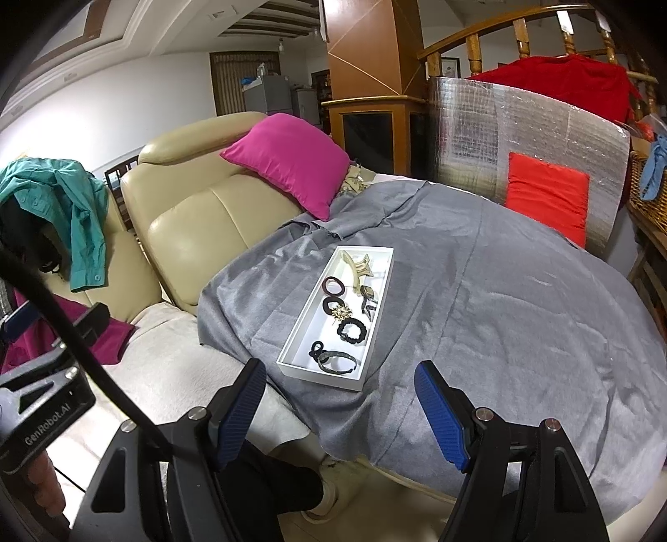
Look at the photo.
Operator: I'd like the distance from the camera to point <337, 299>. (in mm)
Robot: 510mm
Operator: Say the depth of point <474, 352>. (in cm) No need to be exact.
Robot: 38cm
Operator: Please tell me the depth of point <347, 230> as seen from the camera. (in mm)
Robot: 742mm
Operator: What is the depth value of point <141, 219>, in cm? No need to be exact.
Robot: 59cm
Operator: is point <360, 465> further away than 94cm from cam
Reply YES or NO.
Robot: NO
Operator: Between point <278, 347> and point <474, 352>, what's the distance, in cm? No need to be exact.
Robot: 35cm
